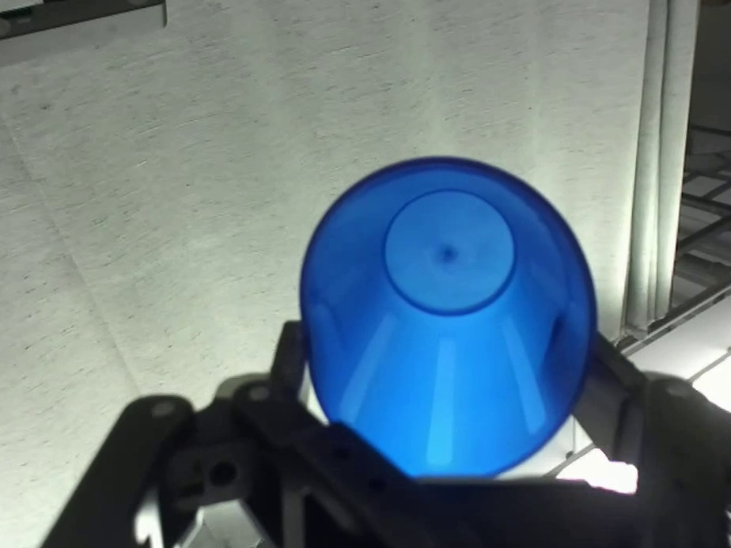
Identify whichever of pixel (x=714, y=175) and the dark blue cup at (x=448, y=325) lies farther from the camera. pixel (x=714, y=175)
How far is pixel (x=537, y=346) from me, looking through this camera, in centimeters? 15.9
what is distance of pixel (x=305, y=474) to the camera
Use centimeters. 9.3
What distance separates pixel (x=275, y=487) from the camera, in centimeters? 11.1
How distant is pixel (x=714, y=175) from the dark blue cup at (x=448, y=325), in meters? 3.045
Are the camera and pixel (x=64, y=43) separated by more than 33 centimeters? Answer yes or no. yes
